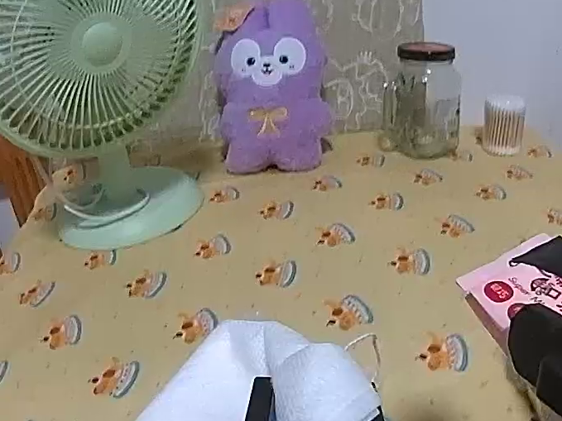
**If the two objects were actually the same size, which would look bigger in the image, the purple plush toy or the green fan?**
The green fan.

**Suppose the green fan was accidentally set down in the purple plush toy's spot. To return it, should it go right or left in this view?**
Left.

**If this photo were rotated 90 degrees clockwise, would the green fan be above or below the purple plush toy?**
Above.

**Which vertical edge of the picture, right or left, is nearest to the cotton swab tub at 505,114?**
Right.

